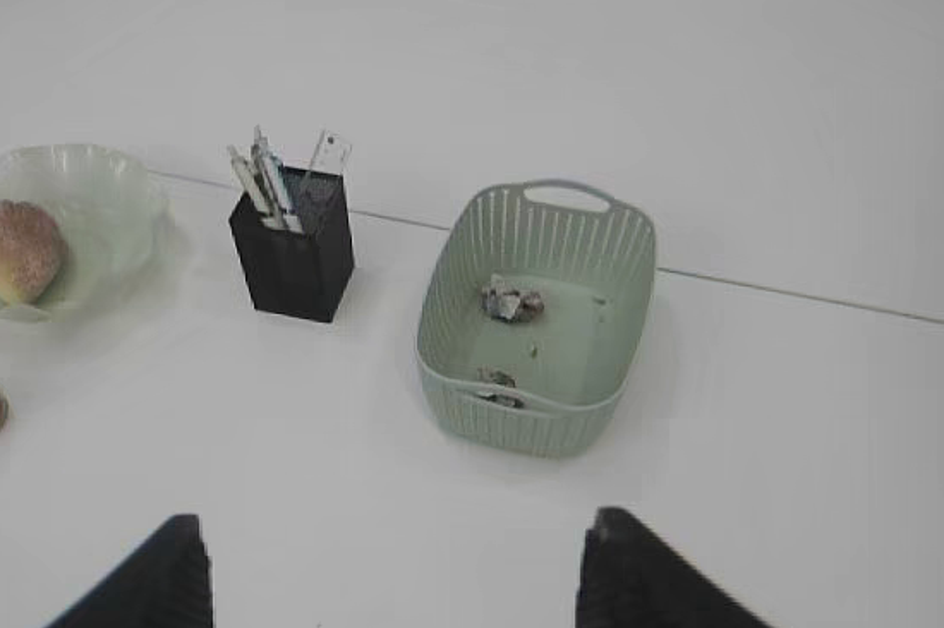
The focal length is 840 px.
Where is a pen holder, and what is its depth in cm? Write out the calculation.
Location: (297, 271)
Edges: (240, 254), (350, 239)
Size in pixels = √((350 - 240)² + (254 - 239)²) = 111 px
Real size ≈ 9.5 cm
Distance = focal length · real size / size in pixels = 840 · 9.5 / 111 = 71.9 cm
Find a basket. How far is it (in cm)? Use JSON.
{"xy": [587, 261], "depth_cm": 71.3}
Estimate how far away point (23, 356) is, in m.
0.72
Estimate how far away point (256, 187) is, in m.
0.65
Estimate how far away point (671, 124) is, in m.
0.86
